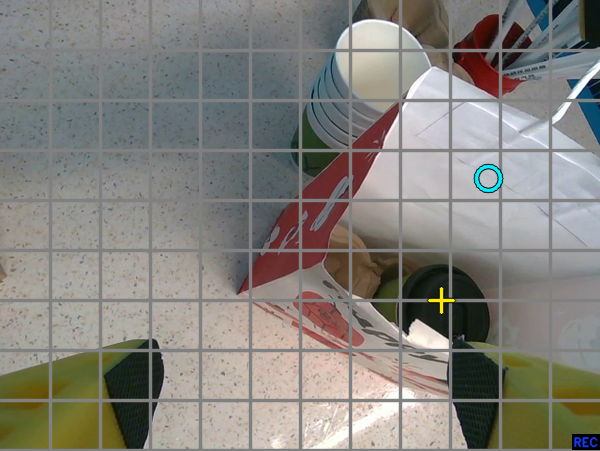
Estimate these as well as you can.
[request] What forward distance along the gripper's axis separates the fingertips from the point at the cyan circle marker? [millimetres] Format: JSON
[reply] {"answer_mm": 158}
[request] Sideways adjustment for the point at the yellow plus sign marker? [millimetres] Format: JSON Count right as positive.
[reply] {"right_mm": 113}
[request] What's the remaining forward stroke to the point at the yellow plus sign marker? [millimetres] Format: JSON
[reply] {"answer_mm": 177}
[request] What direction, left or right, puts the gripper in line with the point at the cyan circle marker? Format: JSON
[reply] {"answer": "right"}
